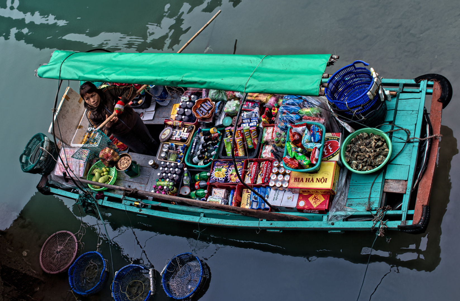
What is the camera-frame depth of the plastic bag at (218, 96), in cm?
635.2
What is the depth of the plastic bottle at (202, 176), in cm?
581.2
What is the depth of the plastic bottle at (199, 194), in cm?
569.9
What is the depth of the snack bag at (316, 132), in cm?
490.6
